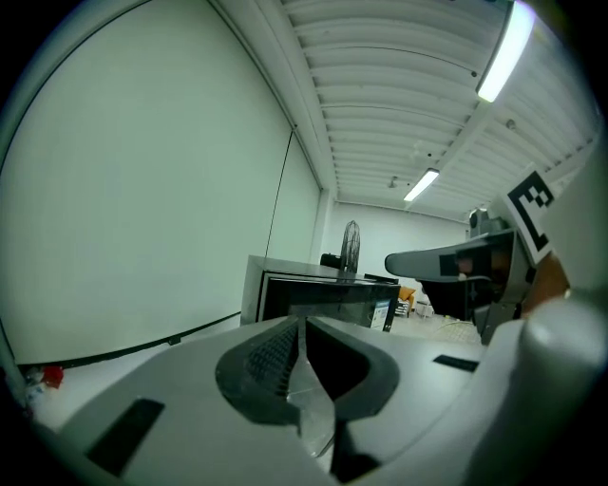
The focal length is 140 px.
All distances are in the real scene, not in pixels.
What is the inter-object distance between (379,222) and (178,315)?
4.294 meters

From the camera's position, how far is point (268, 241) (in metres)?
1.428

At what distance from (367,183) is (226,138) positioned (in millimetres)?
3127

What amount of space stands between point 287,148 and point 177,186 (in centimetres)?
132.0

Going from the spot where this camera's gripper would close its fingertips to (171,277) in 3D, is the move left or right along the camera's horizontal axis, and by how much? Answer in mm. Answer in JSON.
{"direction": "left", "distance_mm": 678}

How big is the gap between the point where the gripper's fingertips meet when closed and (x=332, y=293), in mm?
152

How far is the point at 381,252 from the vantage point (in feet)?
11.821

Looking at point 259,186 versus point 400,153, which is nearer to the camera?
point 259,186

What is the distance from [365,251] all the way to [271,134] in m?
3.478

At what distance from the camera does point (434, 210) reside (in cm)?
311.8

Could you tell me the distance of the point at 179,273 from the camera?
616 mm

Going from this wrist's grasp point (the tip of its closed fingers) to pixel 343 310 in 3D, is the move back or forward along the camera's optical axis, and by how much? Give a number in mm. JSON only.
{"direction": "forward", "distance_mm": 158}

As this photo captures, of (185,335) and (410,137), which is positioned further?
(410,137)

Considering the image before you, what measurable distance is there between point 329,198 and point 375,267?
7.199 ft

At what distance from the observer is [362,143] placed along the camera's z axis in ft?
6.290

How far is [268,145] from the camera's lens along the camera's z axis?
1.148m

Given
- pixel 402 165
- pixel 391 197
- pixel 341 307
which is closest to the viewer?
pixel 341 307

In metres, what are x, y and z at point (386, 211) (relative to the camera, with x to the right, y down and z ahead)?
(2.346, -0.953, 3.650)

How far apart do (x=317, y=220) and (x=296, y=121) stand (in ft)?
6.442

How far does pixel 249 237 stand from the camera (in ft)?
3.758

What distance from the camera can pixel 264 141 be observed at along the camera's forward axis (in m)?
1.088

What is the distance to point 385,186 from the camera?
9.580 ft

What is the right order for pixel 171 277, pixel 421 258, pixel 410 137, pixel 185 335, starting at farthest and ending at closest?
pixel 410 137, pixel 185 335, pixel 171 277, pixel 421 258

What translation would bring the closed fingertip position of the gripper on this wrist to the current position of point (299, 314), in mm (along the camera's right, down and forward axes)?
(-13, 63, 115)

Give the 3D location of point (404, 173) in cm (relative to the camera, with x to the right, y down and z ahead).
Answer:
(195.6, -138.8, 225.9)

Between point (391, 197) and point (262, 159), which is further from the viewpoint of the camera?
point (391, 197)

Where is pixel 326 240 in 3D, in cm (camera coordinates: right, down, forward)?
(57.2, -10.6, 343.3)
